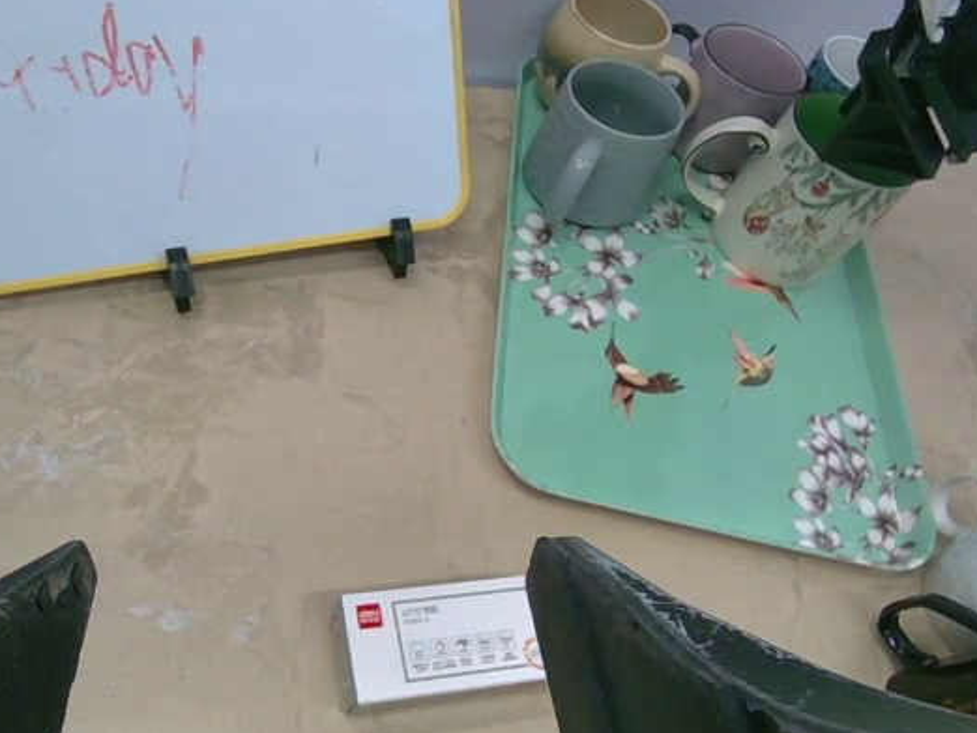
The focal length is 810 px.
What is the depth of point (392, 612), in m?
0.410
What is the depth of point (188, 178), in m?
0.492
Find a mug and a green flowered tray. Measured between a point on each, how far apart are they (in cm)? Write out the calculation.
Mug: at (597, 156), depth ≈ 55.6 cm
Green flowered tray: at (702, 412), depth ≈ 55.5 cm
Offset in the image plane ≈ 19.2 cm
Depth offset = 55.6 - 55.5 = 0.1 cm
Total distance = sqrt(offset in the image plane^2 + depth offset^2) = sqrt(19.2^2 + 0.1^2) = 19.2 cm
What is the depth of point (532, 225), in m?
0.616
